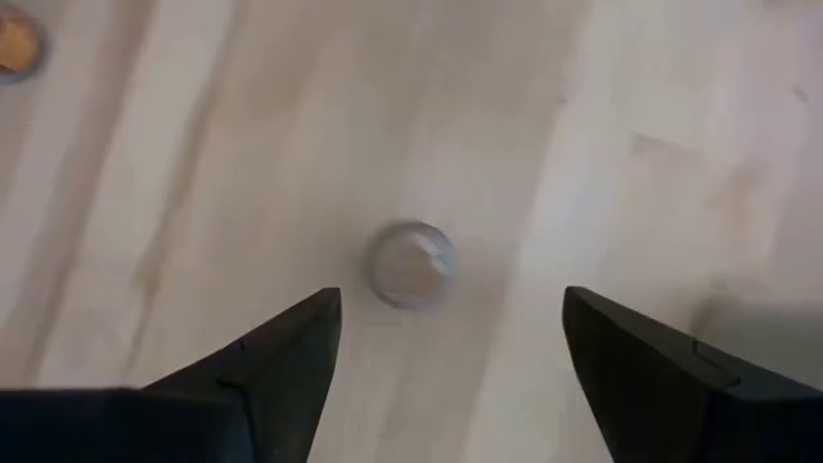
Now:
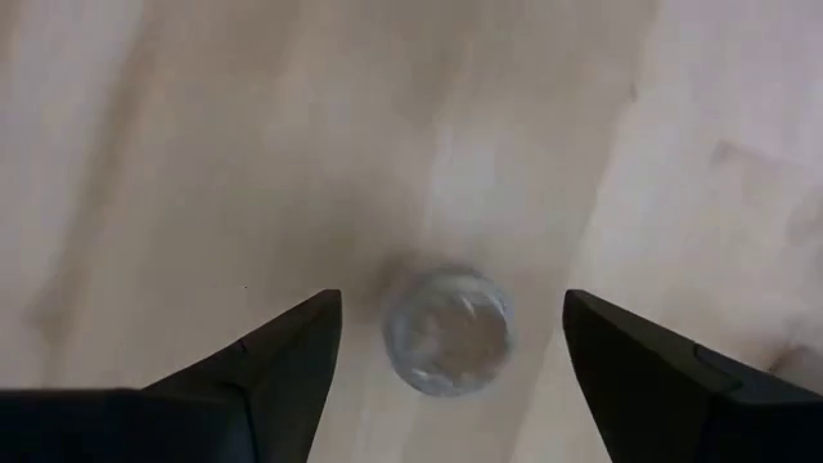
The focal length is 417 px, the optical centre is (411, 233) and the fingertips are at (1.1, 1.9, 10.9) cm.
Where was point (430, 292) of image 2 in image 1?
[400, 239]
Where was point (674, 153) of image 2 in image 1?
[600, 149]
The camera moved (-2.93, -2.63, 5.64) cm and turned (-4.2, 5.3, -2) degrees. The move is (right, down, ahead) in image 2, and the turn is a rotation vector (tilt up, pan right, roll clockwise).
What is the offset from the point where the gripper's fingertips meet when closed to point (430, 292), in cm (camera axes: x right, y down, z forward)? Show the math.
In image 1: (400, 239)
Lens distortion: small
Without the rotation = (400, 239) rotated by (4.2, -5.3, 2) degrees = (361, 207)
Shift in y = 207 - 292 = -85 px
Pixels from centre = 207 - 233 = -26 px
Depth = (focal length * move down - pixels from centre * move ahead) / shift = (417 * (-2.63) - (-26) * 5.64) / (-85) = (-1096.71 - (-146.64)) / (-85) = -950.07 / (-85) = 11.2 cm
Right of the camera = (x - centre x) * depth / focal length = (430 - 411) * 11.2 / 417 = 0.5 cm
Down from the camera = (y - centre y) * depth / focal length = (292 - 233) * 11.2 / 417 = 1.6 cm
From the fingertips = (right, down, depth) - fingertips = (0.5, 1.6, 11.2) - (1.1, 1.9, 10.9) = (-0.6, -0.3, 0.3) cm
If I closed now, would that point be between the fingertips? yes
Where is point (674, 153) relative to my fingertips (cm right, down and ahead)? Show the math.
In image 1: (600, 149)
Lens distortion: small
Without the rotation = (600, 149) rotated by (4.2, -5.3, 2) degrees = (561, 126)
Shift in x = 561 - 674 = -113 px
Pixels from centre = 561 - 411 = 150 px
Depth = (focal length * move right - pixels from centre * move ahead) / shift = (417 * (-2.93) - 150 * 5.64) / (-113) = (-1221.81 - 846) / (-113) = -2067.81 / (-113) = 18.3 cm
Right of the camera = (x - centre x) * depth / focal length = (674 - 411) * 18.3 / 417 = 11.5 cm
Down from the camera = (y - centre y) * depth / focal length = (153 - 233) * 18.3 / 417 = -3.5 cm
From the fingertips = (right, down, depth) - fingertips = (11.5, -3.5, 18.3) - (1.1, 1.9, 10.9) = (10.4, -5.4, 7.4) cm
If I closed now, would that point be between the fingertips? no
